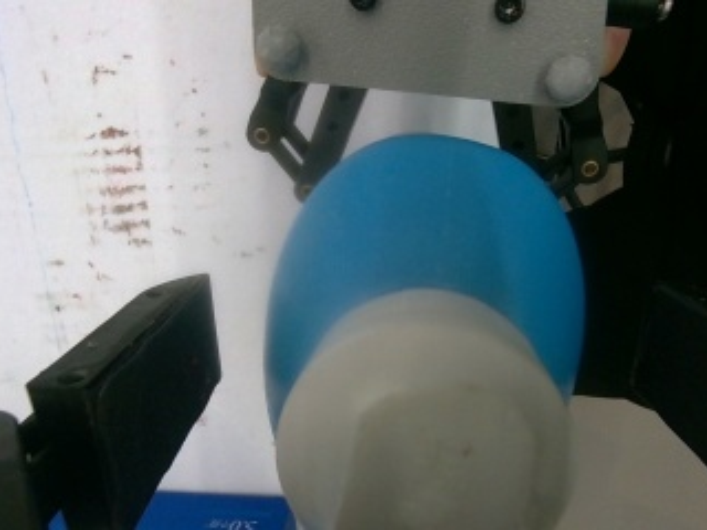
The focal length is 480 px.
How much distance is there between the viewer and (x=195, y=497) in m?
0.36

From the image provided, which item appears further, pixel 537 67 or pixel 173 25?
pixel 173 25

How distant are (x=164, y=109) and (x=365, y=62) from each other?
217 millimetres

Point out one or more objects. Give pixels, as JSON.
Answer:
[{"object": "white cap", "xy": [427, 321]}]

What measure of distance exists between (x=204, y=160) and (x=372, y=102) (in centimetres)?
10.9

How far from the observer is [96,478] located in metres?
0.07

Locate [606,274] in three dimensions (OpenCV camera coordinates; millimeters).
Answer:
(266, 11, 490)

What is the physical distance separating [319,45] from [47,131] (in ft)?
0.84

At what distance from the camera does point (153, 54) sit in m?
0.29

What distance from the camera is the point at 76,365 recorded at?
0.218 feet

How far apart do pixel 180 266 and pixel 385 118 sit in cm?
16.1

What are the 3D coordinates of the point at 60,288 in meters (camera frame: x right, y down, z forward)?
(-0.192, 0.015, 0.322)

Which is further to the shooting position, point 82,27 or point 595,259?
point 595,259

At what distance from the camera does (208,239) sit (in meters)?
0.31

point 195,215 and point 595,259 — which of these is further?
point 595,259

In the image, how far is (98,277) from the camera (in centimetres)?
32.0

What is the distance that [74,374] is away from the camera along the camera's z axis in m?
0.06

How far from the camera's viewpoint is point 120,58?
0.29 m
